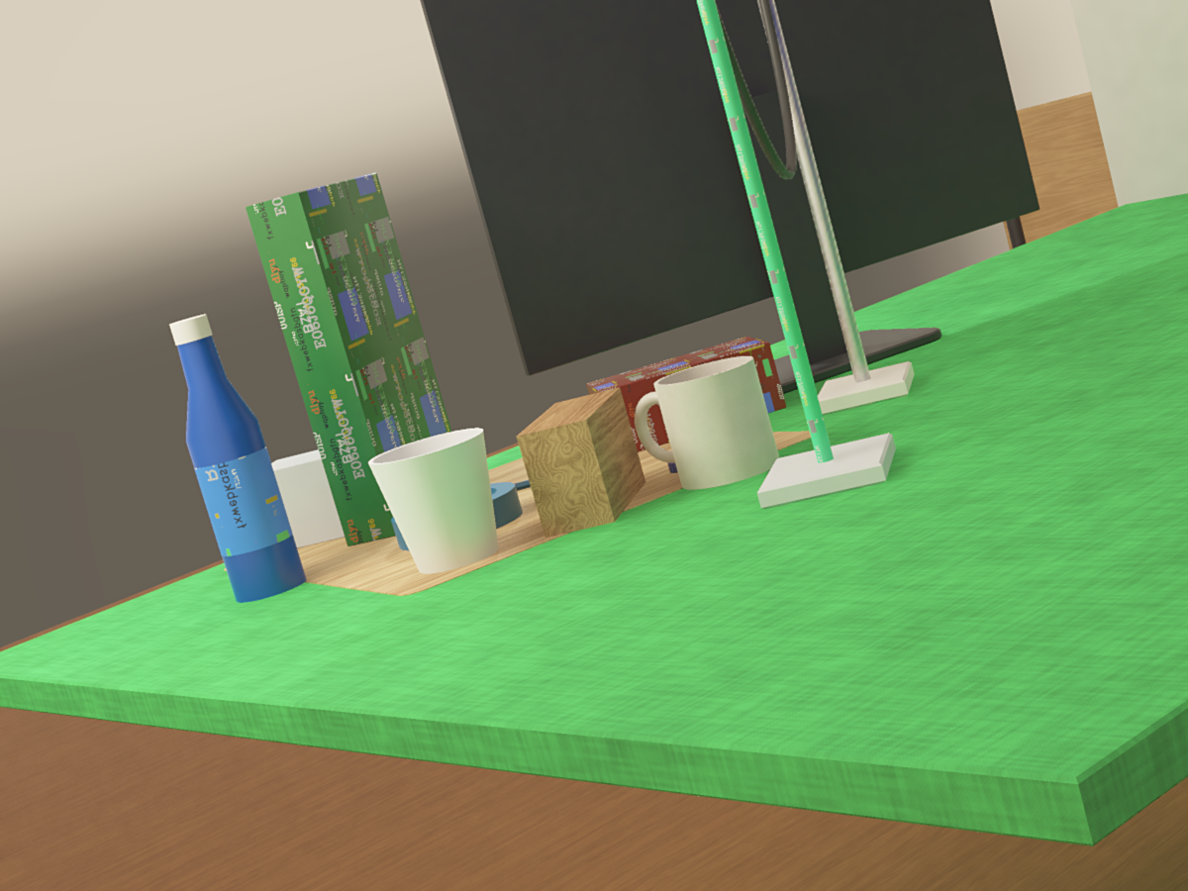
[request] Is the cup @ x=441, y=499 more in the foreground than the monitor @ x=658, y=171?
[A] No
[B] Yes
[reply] [B] Yes
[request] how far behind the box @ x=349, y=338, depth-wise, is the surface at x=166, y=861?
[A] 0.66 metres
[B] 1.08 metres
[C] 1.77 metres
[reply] [C] 1.77 metres
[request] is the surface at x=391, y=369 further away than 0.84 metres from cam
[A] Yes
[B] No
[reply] [A] Yes
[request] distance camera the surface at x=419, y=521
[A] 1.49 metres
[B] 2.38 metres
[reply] [A] 1.49 metres
